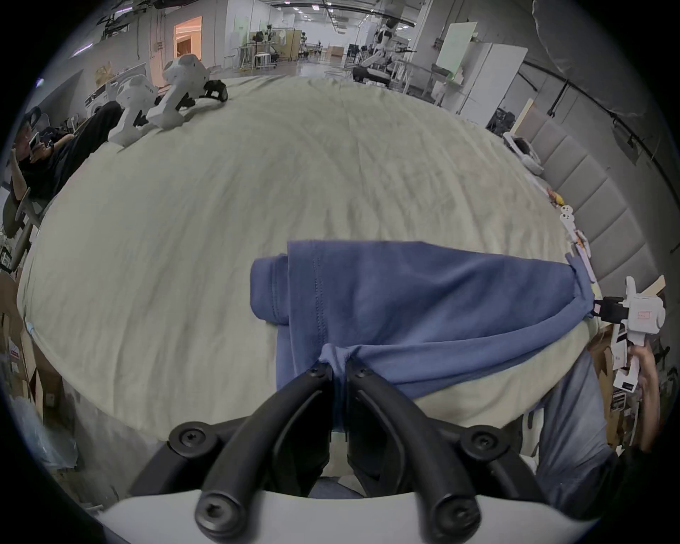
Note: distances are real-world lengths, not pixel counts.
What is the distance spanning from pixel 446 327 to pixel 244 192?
227 millimetres

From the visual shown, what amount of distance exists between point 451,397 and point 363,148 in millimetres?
327

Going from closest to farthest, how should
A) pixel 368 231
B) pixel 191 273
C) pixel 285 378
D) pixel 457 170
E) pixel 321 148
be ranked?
pixel 285 378 < pixel 191 273 < pixel 368 231 < pixel 321 148 < pixel 457 170

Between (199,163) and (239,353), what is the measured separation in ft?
0.81

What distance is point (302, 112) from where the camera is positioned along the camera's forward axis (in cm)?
31.1

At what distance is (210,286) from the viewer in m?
0.14

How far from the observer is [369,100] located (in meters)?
0.45

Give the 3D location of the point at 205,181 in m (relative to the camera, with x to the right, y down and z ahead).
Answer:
(-0.156, -0.106, 0.185)

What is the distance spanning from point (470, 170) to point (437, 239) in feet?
0.89

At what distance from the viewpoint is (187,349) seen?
110 mm

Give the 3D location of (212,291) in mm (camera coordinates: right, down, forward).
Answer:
(-97, 14, 133)

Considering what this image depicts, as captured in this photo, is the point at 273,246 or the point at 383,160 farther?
the point at 383,160

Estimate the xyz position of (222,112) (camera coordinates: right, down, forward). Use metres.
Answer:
(-0.253, -0.347, 0.294)

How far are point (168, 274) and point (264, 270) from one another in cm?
9.4

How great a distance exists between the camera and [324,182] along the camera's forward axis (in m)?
0.21

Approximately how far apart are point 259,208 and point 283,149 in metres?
0.12

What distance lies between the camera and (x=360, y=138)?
0.28 meters

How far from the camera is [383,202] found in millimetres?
211

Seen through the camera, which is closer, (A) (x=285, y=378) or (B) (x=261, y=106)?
(A) (x=285, y=378)

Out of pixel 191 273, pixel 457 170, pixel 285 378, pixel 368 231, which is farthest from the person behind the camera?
pixel 457 170

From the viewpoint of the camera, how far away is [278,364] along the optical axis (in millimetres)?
118

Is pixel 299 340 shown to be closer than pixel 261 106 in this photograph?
Yes

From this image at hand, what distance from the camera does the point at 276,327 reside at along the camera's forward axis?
0.13 meters
